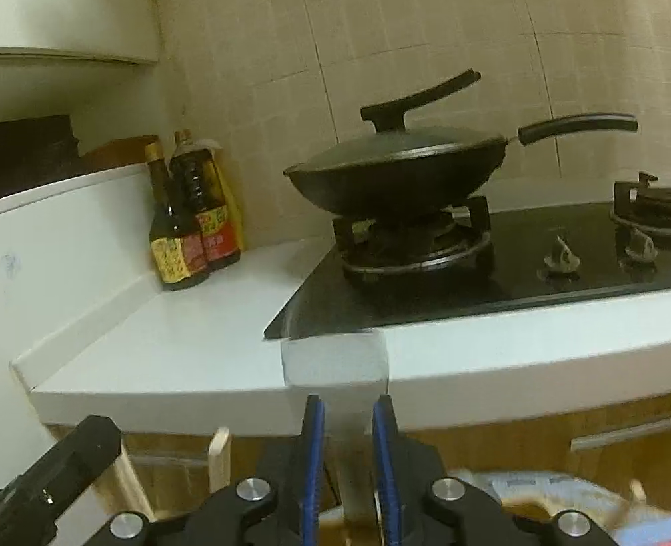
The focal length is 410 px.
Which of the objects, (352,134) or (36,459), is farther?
(352,134)

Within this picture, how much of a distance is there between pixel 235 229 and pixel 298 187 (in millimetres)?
333

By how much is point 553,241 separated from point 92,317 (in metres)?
0.687

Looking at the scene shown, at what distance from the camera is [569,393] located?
265 millimetres

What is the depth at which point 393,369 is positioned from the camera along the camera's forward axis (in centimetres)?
30.5

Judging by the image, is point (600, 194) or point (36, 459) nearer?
point (36, 459)

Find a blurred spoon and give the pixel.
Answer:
(344, 413)

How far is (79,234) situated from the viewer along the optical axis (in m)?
0.574

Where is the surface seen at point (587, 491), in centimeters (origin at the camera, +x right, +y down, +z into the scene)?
(20.7, 17.5, 25.4)

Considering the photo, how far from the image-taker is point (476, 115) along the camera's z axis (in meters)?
0.750

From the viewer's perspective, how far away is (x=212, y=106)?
854mm

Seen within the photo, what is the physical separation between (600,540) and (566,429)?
283 mm

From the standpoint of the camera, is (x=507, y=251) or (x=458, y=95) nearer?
(x=507, y=251)

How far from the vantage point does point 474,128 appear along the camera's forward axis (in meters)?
0.759

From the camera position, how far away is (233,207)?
0.865 m

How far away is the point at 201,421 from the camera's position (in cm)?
34.9

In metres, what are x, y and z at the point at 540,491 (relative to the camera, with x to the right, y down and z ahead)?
(0.170, 0.177, 0.272)

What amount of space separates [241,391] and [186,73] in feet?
2.675
